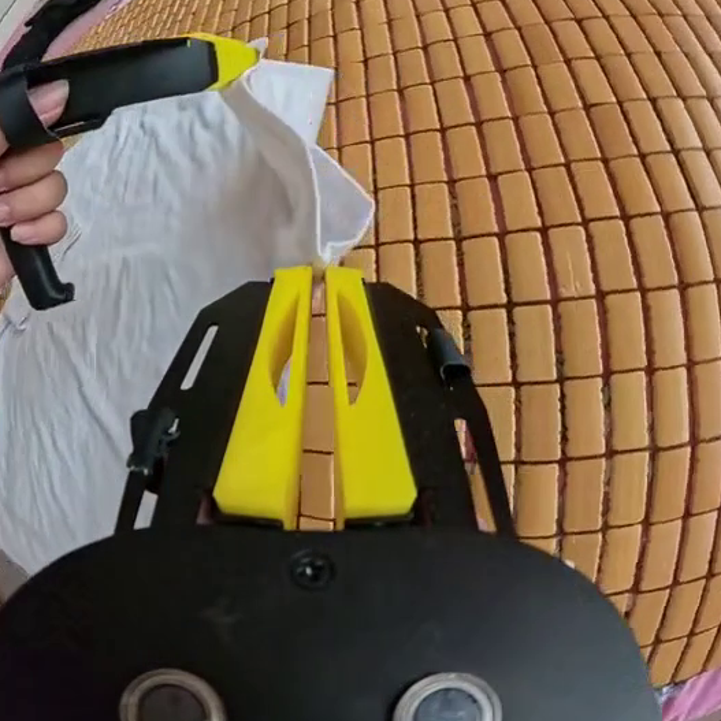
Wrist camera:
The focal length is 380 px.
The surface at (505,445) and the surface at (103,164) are 413 mm apart.
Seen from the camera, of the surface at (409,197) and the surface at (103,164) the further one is the surface at (103,164).
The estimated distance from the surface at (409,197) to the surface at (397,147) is 35 mm.
